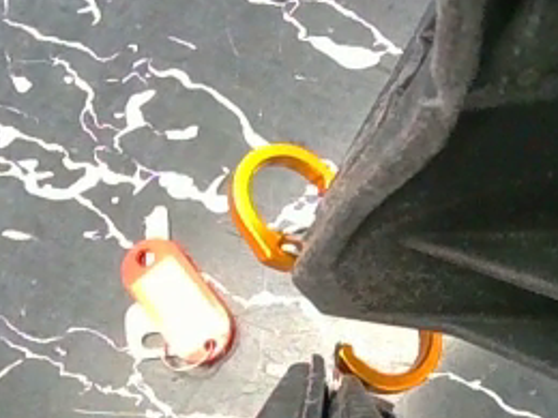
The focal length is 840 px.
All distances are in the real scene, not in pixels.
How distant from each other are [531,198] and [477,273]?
24 mm

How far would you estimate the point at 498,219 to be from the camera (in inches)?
4.00

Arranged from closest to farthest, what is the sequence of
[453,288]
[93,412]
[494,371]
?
[453,288], [494,371], [93,412]

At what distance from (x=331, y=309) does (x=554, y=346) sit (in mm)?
41

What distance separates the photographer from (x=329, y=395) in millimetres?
133

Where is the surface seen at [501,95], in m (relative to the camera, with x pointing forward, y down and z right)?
(0.070, -0.009, 0.018)

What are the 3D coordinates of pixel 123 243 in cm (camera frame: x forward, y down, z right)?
(29.5, 1.2, -5.3)

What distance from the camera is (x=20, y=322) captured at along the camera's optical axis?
0.962ft

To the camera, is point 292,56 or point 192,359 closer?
point 192,359

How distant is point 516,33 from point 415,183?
0.120ft

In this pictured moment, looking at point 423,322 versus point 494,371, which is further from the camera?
point 494,371

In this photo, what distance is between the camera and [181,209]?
0.968ft

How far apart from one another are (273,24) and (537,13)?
0.832 ft

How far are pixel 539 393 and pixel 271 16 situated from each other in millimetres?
163

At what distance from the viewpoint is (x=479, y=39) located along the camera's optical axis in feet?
0.21

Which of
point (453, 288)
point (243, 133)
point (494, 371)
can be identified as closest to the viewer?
point (453, 288)

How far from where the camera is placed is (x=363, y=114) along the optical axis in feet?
0.96

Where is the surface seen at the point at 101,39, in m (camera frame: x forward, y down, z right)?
(0.325, -0.062, -0.065)

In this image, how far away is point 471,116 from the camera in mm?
83

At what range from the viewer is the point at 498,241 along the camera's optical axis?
10.4 centimetres

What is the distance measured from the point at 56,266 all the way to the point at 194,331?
5.8cm

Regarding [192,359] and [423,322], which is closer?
[423,322]

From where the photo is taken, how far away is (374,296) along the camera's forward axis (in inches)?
5.24
